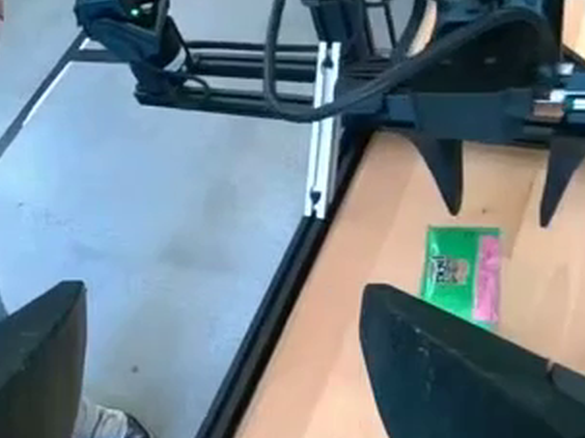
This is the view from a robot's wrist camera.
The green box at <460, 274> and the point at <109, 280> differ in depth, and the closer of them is the green box at <460, 274>.
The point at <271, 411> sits 0.5 meters from the camera.
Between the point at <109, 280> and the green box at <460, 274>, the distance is 1.5 meters.
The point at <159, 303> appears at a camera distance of 1.6 meters.
